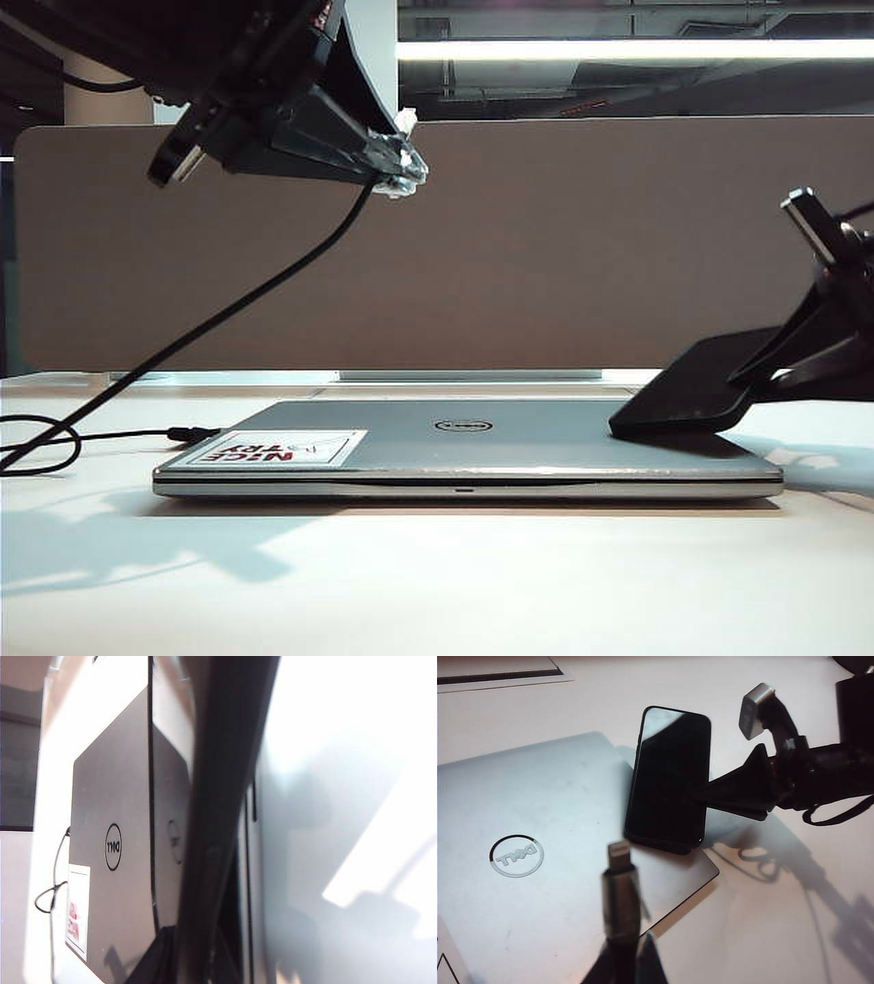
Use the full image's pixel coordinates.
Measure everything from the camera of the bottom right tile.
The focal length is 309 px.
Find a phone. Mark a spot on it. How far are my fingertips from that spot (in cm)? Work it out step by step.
Where the fingertips would meet: at (631, 944), depth ~ 9.5 cm
Phone: at (669, 778), depth ~ 33.0 cm
Ahead = object depth - fingertip depth = 33.0 - 9.5 = 23.5 cm
Right of the fingertips ~ 1.8 cm
Down from the fingertips ~ -8.3 cm
Distance = sqrt(ahead**2 + right**2 + down**2) = sqrt(23.5**2 + 1.8**2 + (-8.3)**2) = 25.0 cm
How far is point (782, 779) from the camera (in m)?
0.291
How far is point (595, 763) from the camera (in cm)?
35.3
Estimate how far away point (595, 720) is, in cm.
43.2
